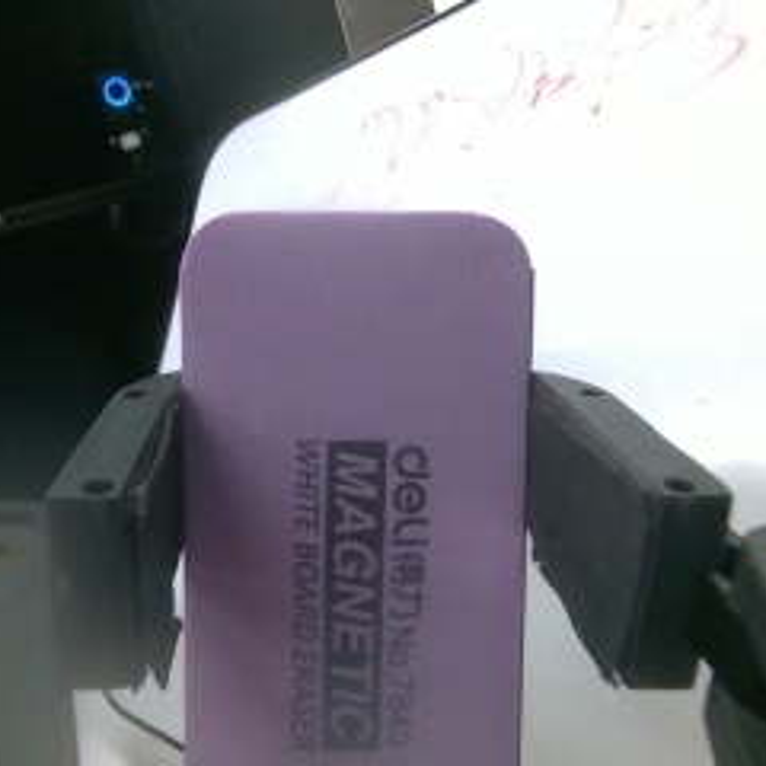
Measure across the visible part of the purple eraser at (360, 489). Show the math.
Physical size ≈ 4.2 cm
Endpoints: (186, 489), (521, 489)
Size in the image = 521 - 186 = 335 px
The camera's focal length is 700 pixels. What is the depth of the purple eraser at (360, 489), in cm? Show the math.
Distance from the camera = focal length × physical size / size in the image = 700 × 4.2 / 335 = 8.8 cm
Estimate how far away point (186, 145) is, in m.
1.413
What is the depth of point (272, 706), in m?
0.085
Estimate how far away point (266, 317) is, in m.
0.087
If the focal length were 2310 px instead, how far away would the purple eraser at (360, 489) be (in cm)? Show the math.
Distance from the camera = focal length × physical size / size in the image = 2310 × 4.2 / 335 = 29.0 cm
